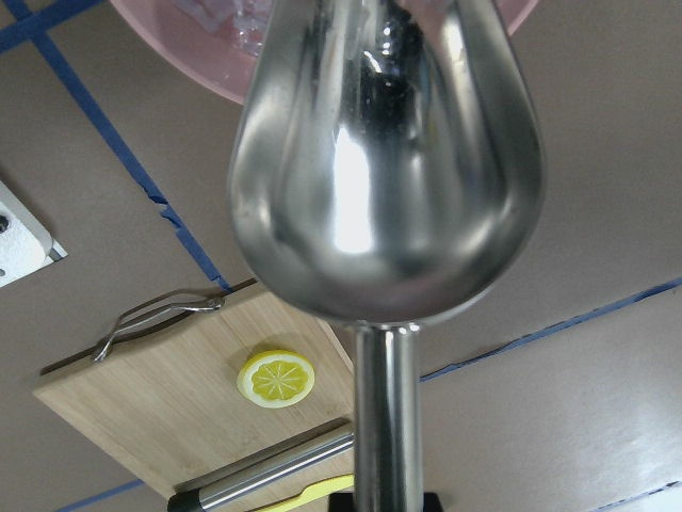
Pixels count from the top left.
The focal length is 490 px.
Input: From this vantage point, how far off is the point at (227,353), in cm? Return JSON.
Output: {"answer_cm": 40.6}
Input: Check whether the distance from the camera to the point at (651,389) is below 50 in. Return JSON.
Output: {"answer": true}
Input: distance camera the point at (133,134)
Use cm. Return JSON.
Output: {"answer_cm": 31.3}
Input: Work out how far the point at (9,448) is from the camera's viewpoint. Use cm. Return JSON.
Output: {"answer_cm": 45.7}
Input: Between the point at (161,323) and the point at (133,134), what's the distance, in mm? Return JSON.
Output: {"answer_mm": 153}
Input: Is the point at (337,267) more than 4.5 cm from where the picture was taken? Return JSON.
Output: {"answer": true}
